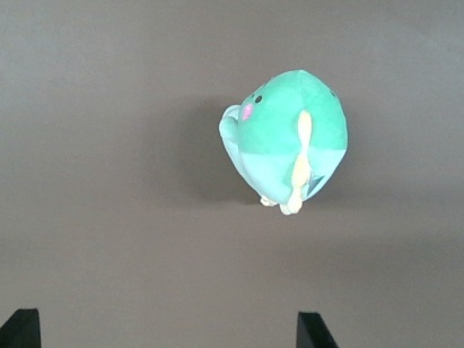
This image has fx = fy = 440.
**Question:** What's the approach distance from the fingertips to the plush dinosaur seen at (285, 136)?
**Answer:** 0.227 m

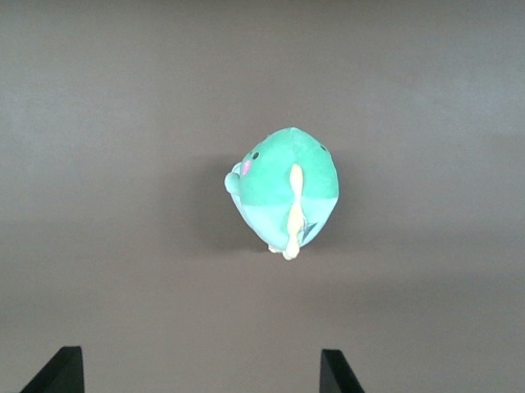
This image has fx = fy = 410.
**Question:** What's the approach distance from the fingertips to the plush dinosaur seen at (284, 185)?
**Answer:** 0.232 m

